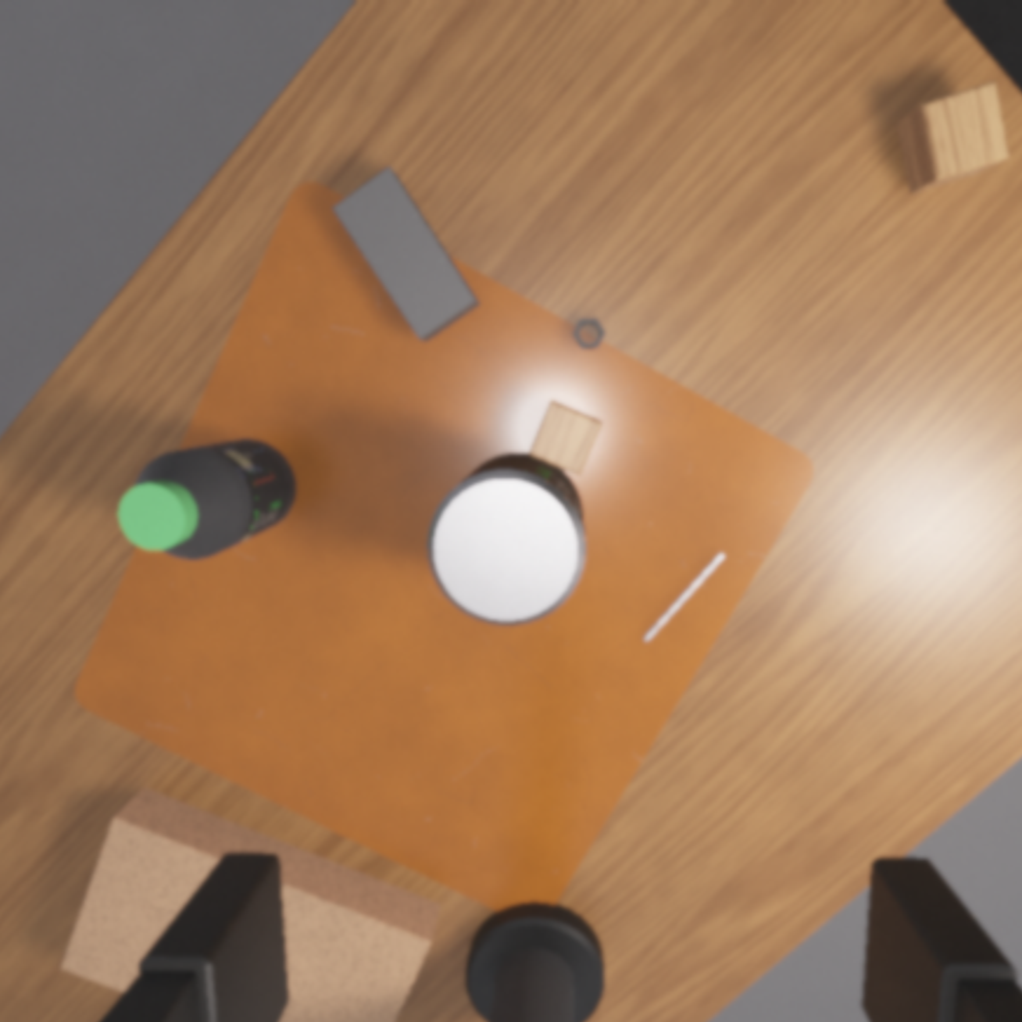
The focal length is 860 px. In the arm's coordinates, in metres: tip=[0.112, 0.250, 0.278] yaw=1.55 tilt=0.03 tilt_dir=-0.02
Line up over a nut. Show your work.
Nut: pixel (580, 326)
Spot straight below the gripper: (573, 564)
Gap right in the picture ≈ 0.003 m
Gap up in the picture ≈ 0.112 m
Picture right, in the arm's axes = (cos(yaw), sin(yaw)) = (cos(1.55), sin(1.55)) = (0.021, 1.000)
Picture up, in the arm's axes = (-sin(yaw), cos(yaw)) = (-1.000, 0.021)
Move = gap right × picture right + gap up × picture up = 0.003 × (0.021, 1.000) + 0.112 × (-1.000, 0.021) = (-0.112, 0.005) m
Goal = tip + move = (0.112, 0.250) + (-0.112, 0.005) = (0.000, 0.255) m
Length of the move = √((-0.112)² + 0.005²) = 0.112 m
Lined up to begin with (within 0.02 m)? 0.112 ≥ 0.02, so no
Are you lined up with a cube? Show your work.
Cube: pixel (566, 437)
Spot straight below the gripper: (573, 564)
Gap right in the picture ≈ -0.004 m
Gap up in the picture ≈ 0.053 m
Picture right, in the arm's axes = (cos(yaw), sin(yaw)) = (cos(1.55), sin(1.55)) = (0.021, 1.000)
Picture up, in the arm's axes = (-sin(yaw), cos(yaw)) = (-1.000, 0.021)
Move = gap right × picture right + gap up × picture up = -0.004 × (0.021, 1.000) + 0.053 × (-1.000, 0.021) = (-0.053, -0.003) m
Goal = tip + move = (0.112, 0.250) + (-0.053, -0.003) = (0.059, 0.247) m
Length of the move = √((-0.053)² + (-0.003)²) = 0.053 m
Lined up (within 0.02 m)? 0.053 ≥ 0.02, so no
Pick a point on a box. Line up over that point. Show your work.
Box: pixel (326, 917)
Spot straight below the gripper: (573, 564)
Gap right in the picture ≈ -0.149 m
Gap up in the picture ≈ -0.234 m
Picture right, in the arm's axes = (cos(yaw), sin(yaw)) = (cos(1.55), sin(1.55)) = (0.021, 1.000)
Picture up, in the arm's axes = (-sin(yaw), cos(yaw)) = (-1.000, 0.021)
Move = gap right × picture right + gap up × picture up = -0.149 × (0.021, 1.000) + (-0.234) × (-1.000, 0.021) = (0.231, -0.154) m
Goal = tip + move = (0.112, 0.250) + (0.231, -0.154) = (0.343, 0.096) m
Length of the move = √(0.231² + (-0.154)²) = 0.278 m
Lined up to begin with (within 0.02 m)? 0.278 ≥ 0.02, so no
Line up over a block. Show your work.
Block: pixel (406, 254)
Spot straight below the gripper: (573, 564)
Gap right in the picture ≈ -0.088 m
Gap up in the picture ≈ 0.148 m
Picture right, in the arm's axes = (cos(yaw), sin(yaw)) = (cos(1.55), sin(1.55)) = (0.021, 1.000)
Picture up, in the arm's axes = (-sin(yaw), cos(yaw)) = (-1.000, 0.021)
Move = gap right × picture right + gap up × picture up = -0.088 × (0.021, 1.000) + 0.148 × (-1.000, 0.021) = (-0.150, -0.085) m
Goal = tip + move = (0.112, 0.250) + (-0.150, -0.085) = (-0.038, 0.165) m
Length of the move = √((-0.150)² + (-0.085)²) = 0.172 m
Lined up to begin with (within 0.02 m)? 0.172 ≥ 0.02, so no
